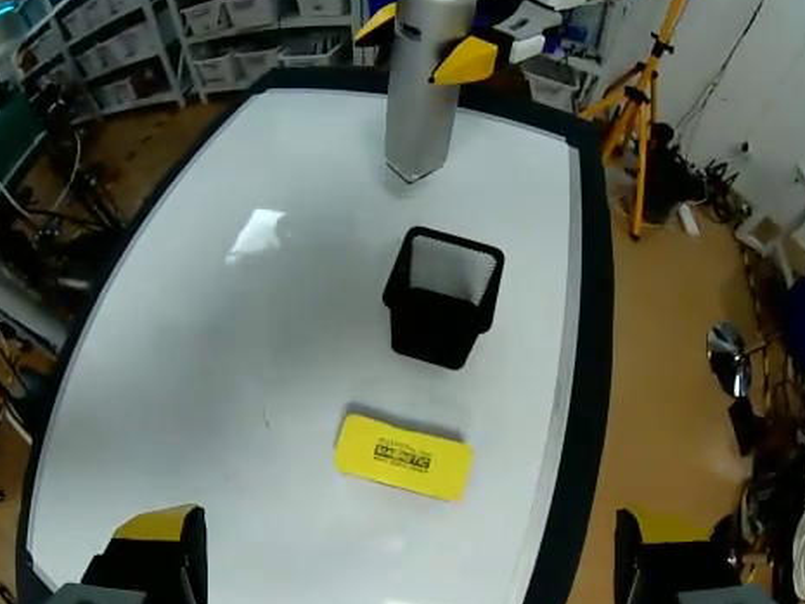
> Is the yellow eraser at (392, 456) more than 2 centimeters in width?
Yes
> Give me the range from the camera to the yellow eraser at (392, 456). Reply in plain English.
Estimated at 28.7 centimeters.
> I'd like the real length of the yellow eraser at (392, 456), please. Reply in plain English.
About 10.9 centimeters.
